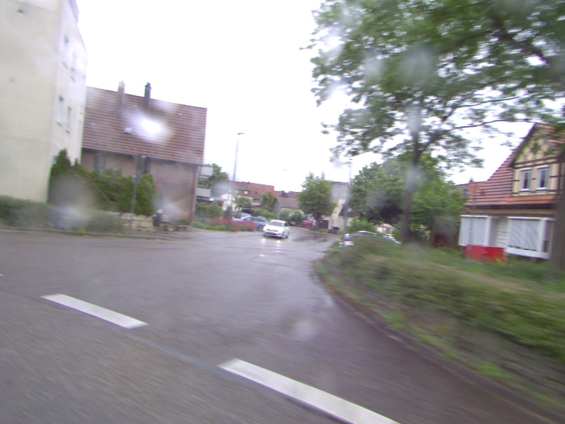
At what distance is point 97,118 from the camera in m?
30.2

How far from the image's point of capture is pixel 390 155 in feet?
45.4

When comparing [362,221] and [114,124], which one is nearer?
[114,124]

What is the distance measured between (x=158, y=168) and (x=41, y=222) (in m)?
18.1

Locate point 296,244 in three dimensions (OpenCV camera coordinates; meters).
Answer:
(1.15, 2.44, 27.23)

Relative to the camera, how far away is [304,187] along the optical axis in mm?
68050

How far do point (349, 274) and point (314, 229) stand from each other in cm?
6021

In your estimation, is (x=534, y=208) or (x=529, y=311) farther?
(x=534, y=208)

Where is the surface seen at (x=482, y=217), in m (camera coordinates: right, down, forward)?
(14.44, 0.40, 24.26)

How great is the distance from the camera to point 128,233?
49.6 ft

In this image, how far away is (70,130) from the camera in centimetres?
2035

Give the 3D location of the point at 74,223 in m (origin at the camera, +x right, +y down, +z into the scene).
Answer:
(-7.22, 0.41, 12.64)

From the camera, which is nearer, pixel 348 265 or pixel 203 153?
pixel 348 265

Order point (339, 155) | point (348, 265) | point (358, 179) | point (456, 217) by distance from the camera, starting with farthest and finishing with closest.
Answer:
point (358, 179), point (456, 217), point (339, 155), point (348, 265)

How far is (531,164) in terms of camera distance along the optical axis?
21.6 meters

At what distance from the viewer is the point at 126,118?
3097 centimetres

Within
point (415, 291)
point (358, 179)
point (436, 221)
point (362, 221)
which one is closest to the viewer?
point (415, 291)

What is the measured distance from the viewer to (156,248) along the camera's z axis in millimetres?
12068

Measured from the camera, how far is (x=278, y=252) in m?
17.6

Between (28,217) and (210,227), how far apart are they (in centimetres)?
1881

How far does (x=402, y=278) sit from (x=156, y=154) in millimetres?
27404

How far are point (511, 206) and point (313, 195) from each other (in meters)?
44.2

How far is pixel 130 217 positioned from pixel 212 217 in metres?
19.2
